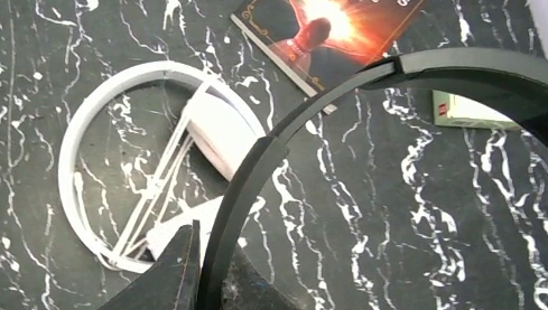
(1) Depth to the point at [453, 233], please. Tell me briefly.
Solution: Around 0.564 m.
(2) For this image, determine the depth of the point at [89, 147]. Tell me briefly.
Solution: Estimated at 0.433 m.
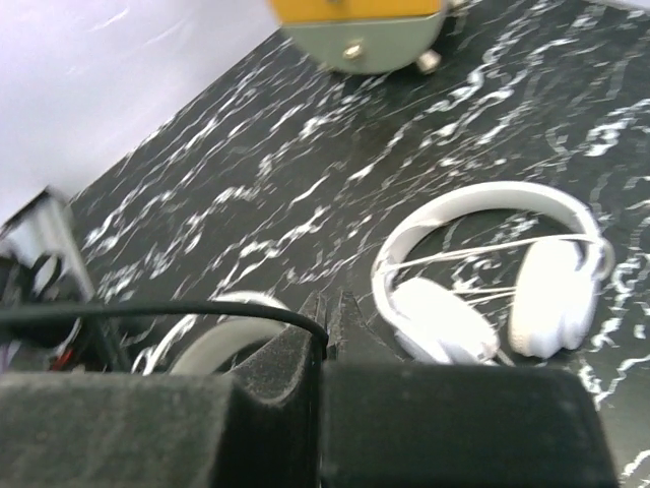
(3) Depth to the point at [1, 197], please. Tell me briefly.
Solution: Around 0.739 m.
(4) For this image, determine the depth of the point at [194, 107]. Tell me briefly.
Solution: Estimated at 0.743 m.
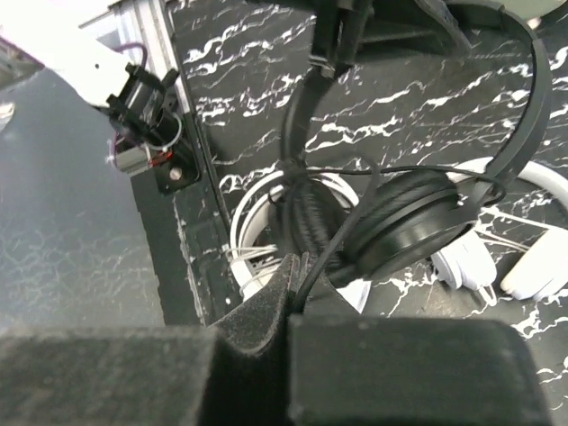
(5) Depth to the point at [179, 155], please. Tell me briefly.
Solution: Around 0.622 m.
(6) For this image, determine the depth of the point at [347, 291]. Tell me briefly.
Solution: Estimated at 0.412 m.
